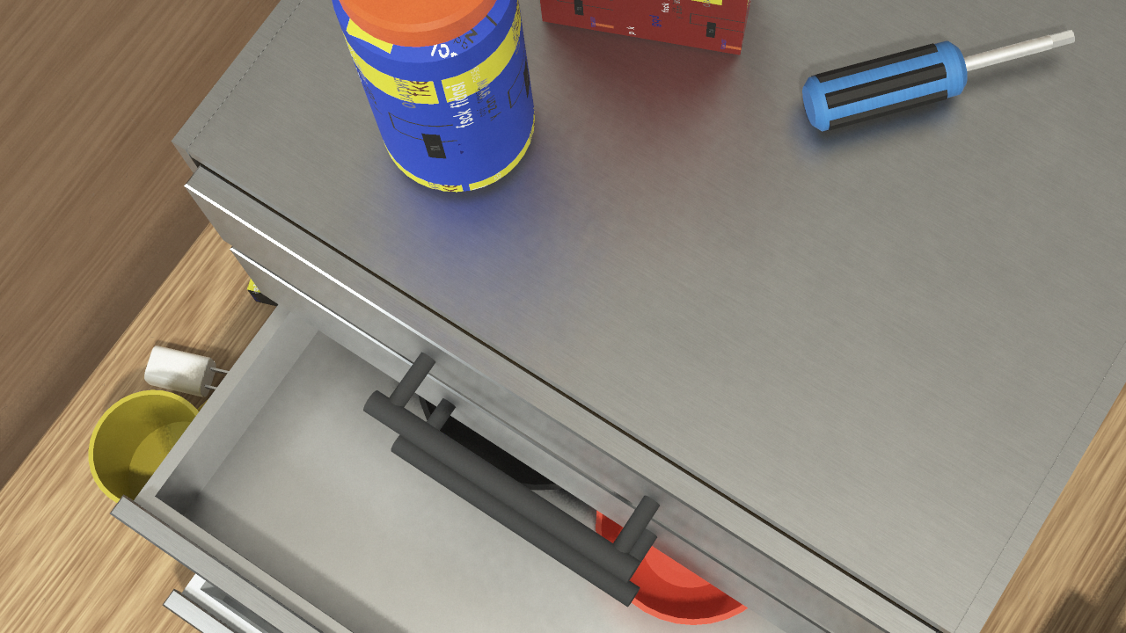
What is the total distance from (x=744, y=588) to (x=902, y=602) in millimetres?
128

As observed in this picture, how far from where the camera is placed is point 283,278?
0.759m

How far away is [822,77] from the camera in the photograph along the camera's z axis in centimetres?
66.6

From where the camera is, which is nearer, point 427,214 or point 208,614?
point 427,214

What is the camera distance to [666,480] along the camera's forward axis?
653mm

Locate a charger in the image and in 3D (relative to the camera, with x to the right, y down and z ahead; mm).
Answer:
[181, 371], at (-257, 37, 1085)

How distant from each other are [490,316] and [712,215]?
102 millimetres

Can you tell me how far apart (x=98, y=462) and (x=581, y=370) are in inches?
18.84

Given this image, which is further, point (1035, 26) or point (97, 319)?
point (97, 319)

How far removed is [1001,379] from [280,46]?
339 millimetres

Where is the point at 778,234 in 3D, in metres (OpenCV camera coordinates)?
(0.090, -0.034, 0.672)

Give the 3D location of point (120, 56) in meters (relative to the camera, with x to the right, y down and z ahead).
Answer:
(-0.561, -0.330, 2.043)

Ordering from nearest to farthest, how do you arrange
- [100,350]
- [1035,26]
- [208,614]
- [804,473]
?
[804,473] < [1035,26] < [208,614] < [100,350]

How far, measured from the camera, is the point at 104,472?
1028 millimetres

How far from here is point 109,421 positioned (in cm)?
102.6

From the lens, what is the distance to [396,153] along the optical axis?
661 millimetres

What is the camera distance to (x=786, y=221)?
673 millimetres

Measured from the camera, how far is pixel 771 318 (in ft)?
2.168
